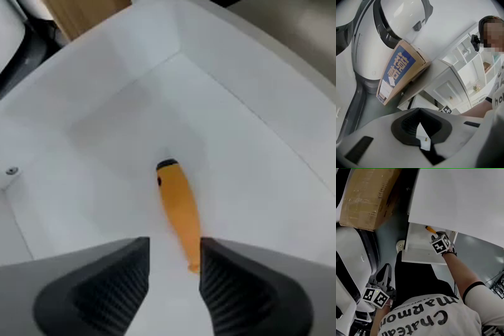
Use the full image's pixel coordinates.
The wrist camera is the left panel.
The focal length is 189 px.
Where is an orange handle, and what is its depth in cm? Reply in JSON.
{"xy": [178, 214], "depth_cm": 15.1}
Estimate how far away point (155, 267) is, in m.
0.149
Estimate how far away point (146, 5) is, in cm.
14.9
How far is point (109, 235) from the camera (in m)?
0.159
